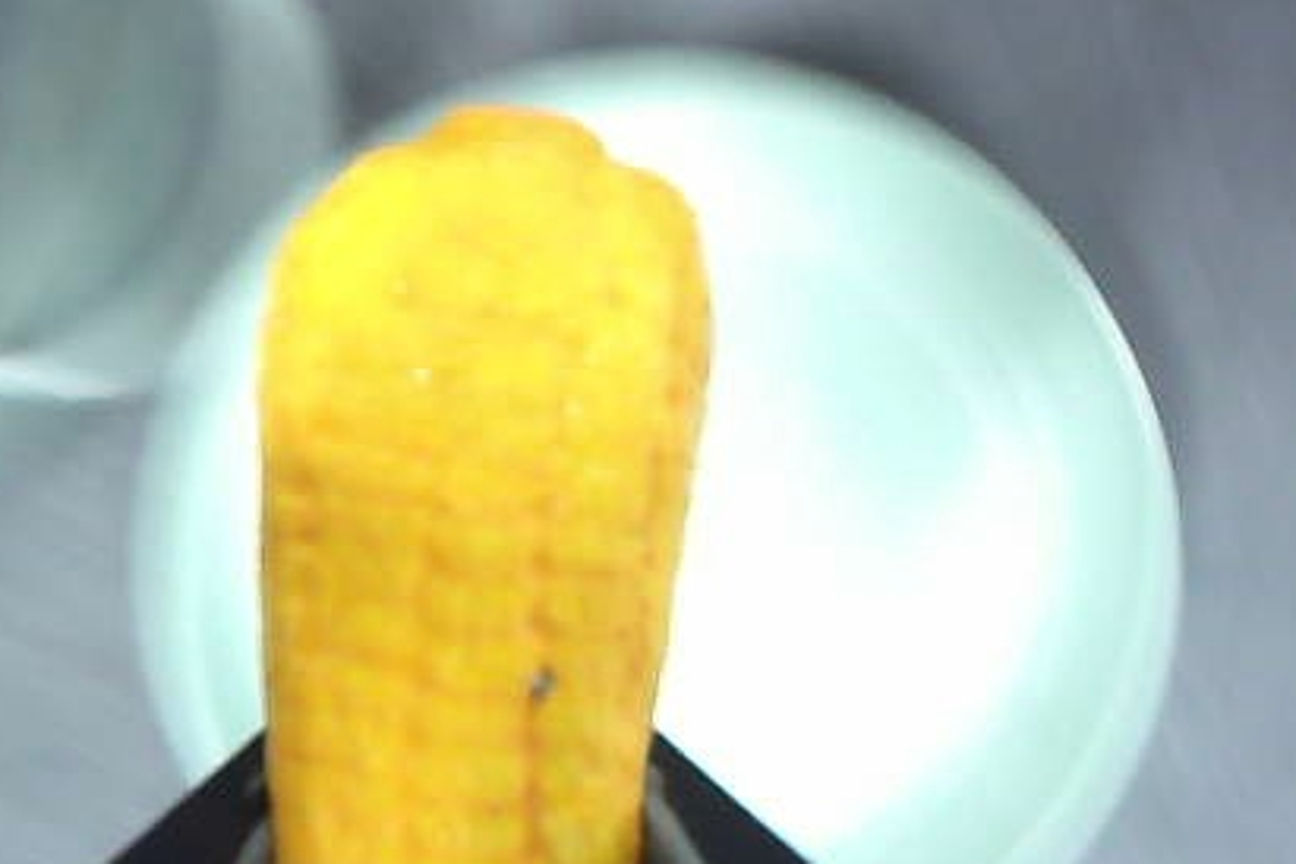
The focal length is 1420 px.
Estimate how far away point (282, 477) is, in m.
0.10
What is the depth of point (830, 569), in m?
0.30
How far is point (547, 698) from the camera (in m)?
0.10
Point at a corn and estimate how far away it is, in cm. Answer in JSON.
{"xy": [484, 329], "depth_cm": 10.1}
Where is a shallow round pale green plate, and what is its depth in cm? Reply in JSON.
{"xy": [931, 575], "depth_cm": 30.0}
